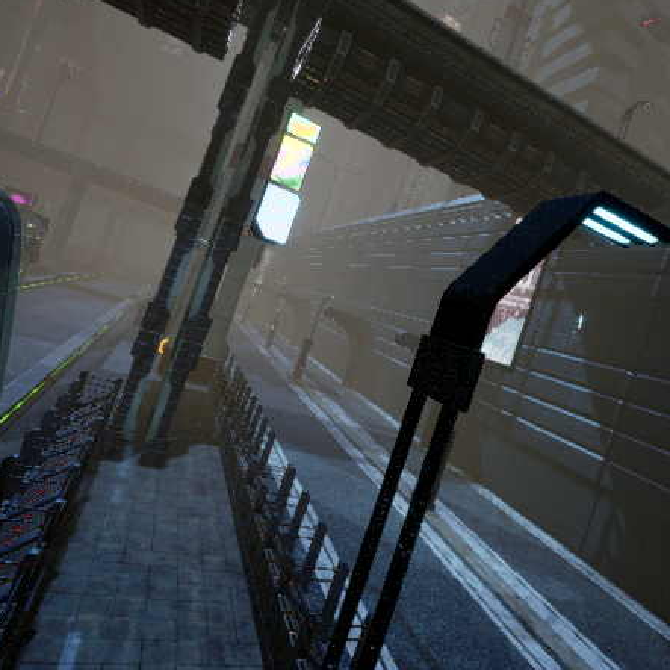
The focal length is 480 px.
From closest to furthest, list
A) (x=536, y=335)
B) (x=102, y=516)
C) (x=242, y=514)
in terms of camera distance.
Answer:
(x=102, y=516) → (x=242, y=514) → (x=536, y=335)

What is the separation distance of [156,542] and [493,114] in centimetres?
1278

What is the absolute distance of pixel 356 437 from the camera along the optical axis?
20.6m

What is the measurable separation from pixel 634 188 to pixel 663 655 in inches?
492

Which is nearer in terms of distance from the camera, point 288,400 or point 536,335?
point 536,335

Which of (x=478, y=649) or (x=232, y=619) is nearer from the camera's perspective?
(x=232, y=619)

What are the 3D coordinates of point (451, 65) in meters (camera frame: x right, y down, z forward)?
(3.20, -7.33, 12.48)

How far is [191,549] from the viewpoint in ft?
29.8

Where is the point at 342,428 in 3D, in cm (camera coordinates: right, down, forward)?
(46, 403, 2149)

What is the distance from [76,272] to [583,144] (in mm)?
56718

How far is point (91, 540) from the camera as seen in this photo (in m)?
8.56

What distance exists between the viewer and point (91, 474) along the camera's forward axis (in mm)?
10798

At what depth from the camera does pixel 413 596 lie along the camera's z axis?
9655mm

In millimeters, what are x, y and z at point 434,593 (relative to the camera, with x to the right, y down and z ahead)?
(2090, 5227, 9998)

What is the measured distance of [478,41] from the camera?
63.4 metres

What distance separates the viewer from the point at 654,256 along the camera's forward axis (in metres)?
14.5

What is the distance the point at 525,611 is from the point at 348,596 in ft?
33.6

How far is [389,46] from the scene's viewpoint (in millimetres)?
11473

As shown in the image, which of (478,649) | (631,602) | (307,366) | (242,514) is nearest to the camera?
(478,649)

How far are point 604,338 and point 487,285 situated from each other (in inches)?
644

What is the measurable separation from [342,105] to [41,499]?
36.3 ft

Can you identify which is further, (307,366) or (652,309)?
(307,366)

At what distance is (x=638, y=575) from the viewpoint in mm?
12768
